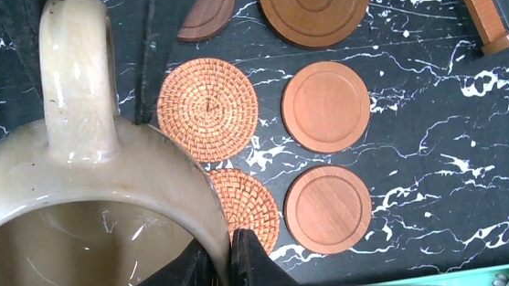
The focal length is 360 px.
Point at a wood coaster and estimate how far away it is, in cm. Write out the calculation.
Location: (325, 100)
Opposite edges: (325, 62), (325, 152)
Size in pixels = 152 - 62 = 90 px
Actual size ≈ 8.7 cm
Distance from the camera = focal length · actual size / size in pixels = 360 · 8.7 / 90 = 34.8 cm
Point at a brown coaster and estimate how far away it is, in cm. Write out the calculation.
Location: (314, 8)
Opposite edges: (263, 10), (365, 10)
Size in pixels = 365 - 263 = 102 px
Actual size ≈ 10.0 cm
Distance from the camera = focal length · actual size / size in pixels = 360 · 10.0 / 102 = 35.3 cm
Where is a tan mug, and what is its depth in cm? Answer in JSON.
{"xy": [116, 214], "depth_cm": 17.4}
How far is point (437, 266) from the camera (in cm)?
38.3
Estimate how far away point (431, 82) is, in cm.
37.1
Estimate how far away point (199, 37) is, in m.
0.34
